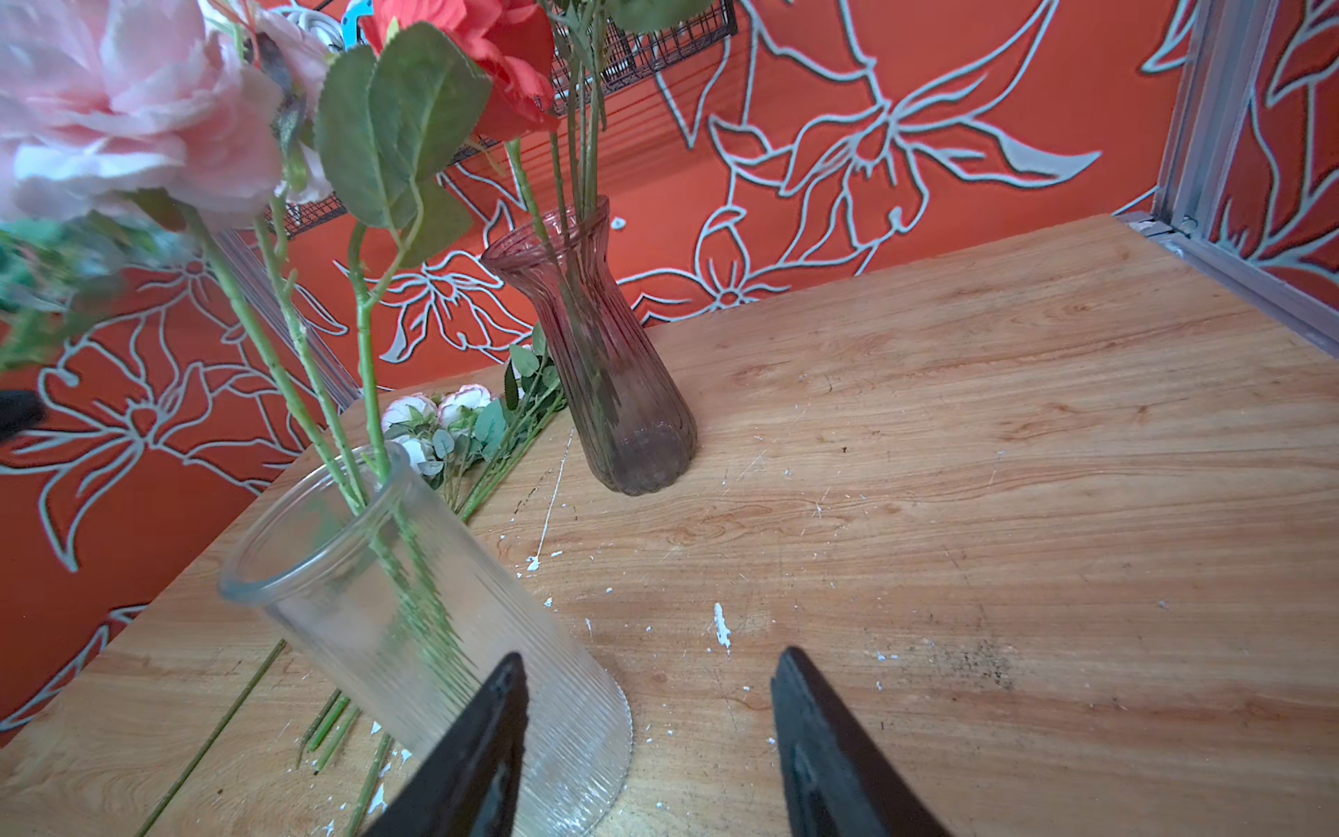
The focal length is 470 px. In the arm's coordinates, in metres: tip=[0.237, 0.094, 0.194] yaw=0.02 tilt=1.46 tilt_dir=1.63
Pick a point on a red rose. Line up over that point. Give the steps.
Red rose: pixel (499, 33)
Going straight down, the gripper lands: below the picture
Gap right in the picture ~ -0.013 m
Gap up in the picture ~ 0.169 m
Picture right, in the arm's axes = (cos(yaw), sin(yaw)) = (cos(0.02), sin(0.02)) = (1.000, 0.020)
Picture up, in the arm's axes = (-sin(yaw), cos(yaw)) = (-0.020, 1.000)
Move = gap right * picture right + gap up * picture up = -0.013 * (1.000, 0.020) + 0.169 * (-0.020, 1.000) = (-0.016, 0.169) m
New position = tip + move = (0.237, 0.094) + (-0.016, 0.169) = (0.221, 0.263) m
Distance to move = sqrt((-0.016)**2 + 0.169**2) = 0.170 m
Lined up before moving (within 0.02 m)? 0.170 >= 0.02, so no
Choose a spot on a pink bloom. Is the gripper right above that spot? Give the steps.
Pink bloom: pixel (137, 102)
Going straight down, the gripper lands: below the picture
Gap right in the picture ~ -0.083 m
Gap up in the picture ~ 0.084 m
Picture right, in the arm's axes = (cos(yaw), sin(yaw)) = (cos(0.02), sin(0.02)) = (1.000, 0.020)
Picture up, in the arm's axes = (-sin(yaw), cos(yaw)) = (-0.020, 1.000)
Move = gap right * picture right + gap up * picture up = -0.083 * (1.000, 0.020) + 0.084 * (-0.020, 1.000) = (-0.085, 0.082) m
New position = tip + move = (0.237, 0.094) + (-0.085, 0.082) = (0.152, 0.176) m
Distance to move = sqrt((-0.085)**2 + 0.082**2) = 0.118 m
Lined up (within 0.02 m)? 0.118 >= 0.02, so no
